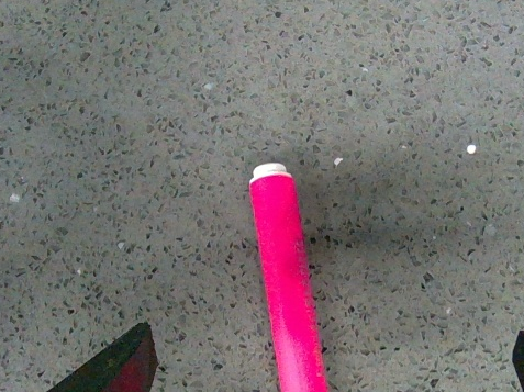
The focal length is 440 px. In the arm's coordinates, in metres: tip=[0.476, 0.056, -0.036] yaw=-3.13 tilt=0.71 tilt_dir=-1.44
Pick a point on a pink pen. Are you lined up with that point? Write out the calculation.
Pink pen: at (274, 196)
Going straight down, the gripper lands at: (327, 333)
Error right in the image ≈ -0.017 m
Error up in the image ≈ 0.045 m
Image right, in the arm's axes = (cos(yaw), sin(yaw)) = (cos(-3.13), sin(-3.13)) = (-1.000, -0.012)
Image up, in the arm's axes = (-sin(yaw), cos(yaw)) = (0.012, -1.000)
Move = error right × image right + error up × image up = -0.017 × (-1.000, -0.012) + 0.045 × (0.012, -1.000) = (0.018, -0.045) m
Goal = tip + move = (0.476, 0.056) + (0.018, -0.045) = (0.494, 0.011) m
Distance to move = √(0.018² + (-0.045)²) = 0.048 m
Lined up (within 0.02 m)? 0.048 ≥ 0.02, so no
